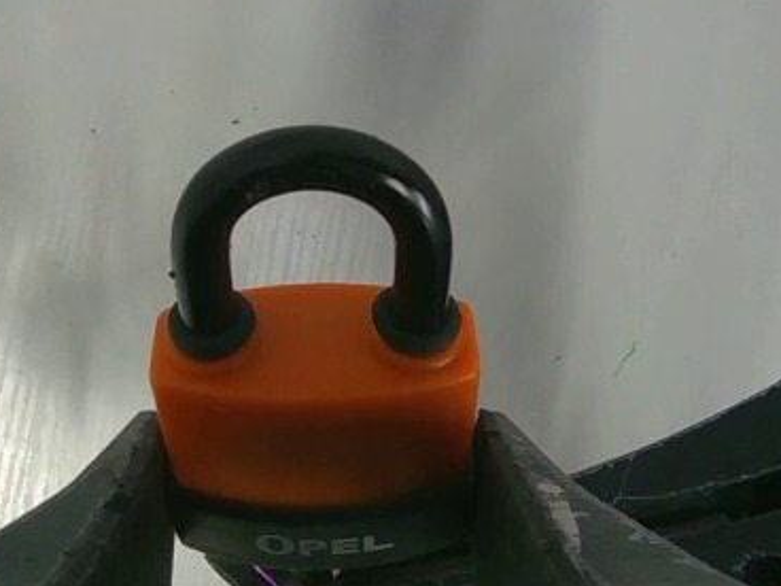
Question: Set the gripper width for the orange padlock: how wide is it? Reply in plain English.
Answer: 4.1cm wide.

